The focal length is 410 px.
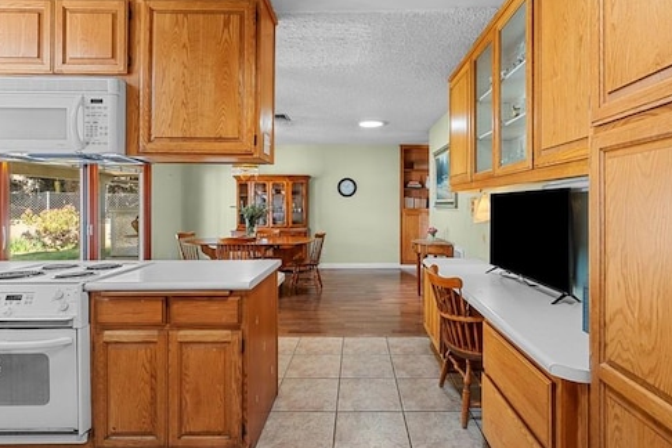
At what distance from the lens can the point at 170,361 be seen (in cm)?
200

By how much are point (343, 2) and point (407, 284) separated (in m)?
4.69

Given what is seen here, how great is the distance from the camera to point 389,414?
2439 millimetres

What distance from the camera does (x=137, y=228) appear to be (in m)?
5.48

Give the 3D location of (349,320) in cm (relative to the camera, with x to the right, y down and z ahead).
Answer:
(15, 101, 439)

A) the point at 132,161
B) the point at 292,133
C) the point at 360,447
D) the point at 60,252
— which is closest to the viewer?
the point at 360,447

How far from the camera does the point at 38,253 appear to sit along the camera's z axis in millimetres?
3889

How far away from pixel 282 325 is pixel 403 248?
402cm

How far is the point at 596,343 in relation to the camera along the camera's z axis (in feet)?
3.43

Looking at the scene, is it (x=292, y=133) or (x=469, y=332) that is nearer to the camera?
(x=469, y=332)

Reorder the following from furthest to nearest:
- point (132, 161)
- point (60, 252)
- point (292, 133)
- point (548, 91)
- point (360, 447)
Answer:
point (292, 133) → point (60, 252) → point (132, 161) → point (360, 447) → point (548, 91)

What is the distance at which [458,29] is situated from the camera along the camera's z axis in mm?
2559

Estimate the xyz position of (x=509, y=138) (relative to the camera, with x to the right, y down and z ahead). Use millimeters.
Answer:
(899, -440, 2031)

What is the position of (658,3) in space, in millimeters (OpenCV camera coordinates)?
(665, -453, 777)

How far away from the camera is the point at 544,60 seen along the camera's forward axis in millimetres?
1581

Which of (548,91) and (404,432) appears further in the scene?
(404,432)

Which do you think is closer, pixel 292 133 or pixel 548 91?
pixel 548 91

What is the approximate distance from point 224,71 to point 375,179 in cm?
576

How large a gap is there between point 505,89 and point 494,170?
43 centimetres

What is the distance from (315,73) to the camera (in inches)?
140

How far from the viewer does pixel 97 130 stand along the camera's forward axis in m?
2.17

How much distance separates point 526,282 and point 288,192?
5.63m

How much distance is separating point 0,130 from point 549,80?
2.67 meters
